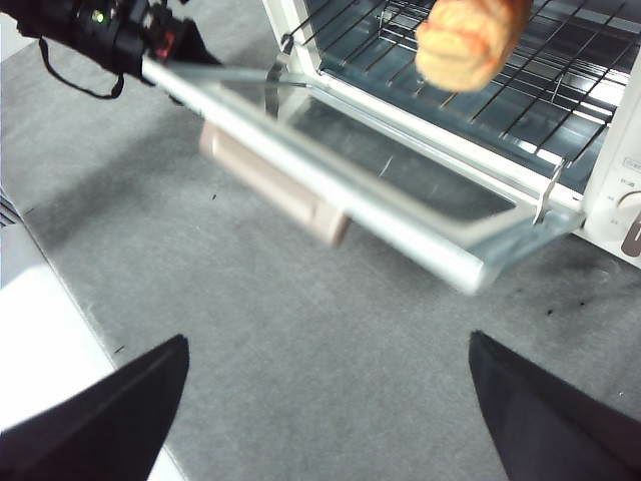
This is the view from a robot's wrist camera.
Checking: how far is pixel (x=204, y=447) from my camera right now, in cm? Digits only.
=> 31.7
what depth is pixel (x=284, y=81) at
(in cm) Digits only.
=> 48.0
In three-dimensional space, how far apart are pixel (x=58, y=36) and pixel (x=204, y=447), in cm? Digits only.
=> 33.7
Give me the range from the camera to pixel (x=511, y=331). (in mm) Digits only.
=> 315
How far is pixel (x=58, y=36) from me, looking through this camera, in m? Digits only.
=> 0.362
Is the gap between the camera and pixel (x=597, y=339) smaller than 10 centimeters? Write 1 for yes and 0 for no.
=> 0
